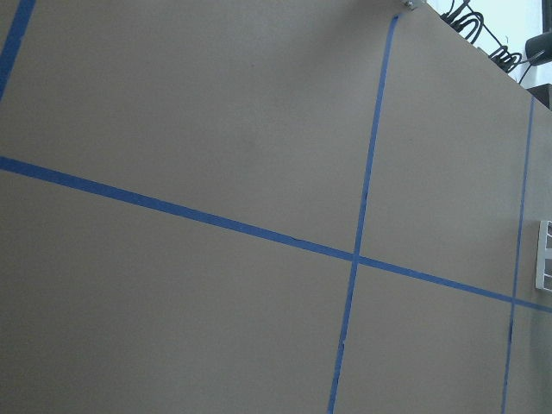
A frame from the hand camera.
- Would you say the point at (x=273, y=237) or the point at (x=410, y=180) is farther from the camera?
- the point at (x=410, y=180)
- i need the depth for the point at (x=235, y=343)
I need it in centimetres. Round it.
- 41cm
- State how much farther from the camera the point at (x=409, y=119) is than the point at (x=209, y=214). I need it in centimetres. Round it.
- 17cm
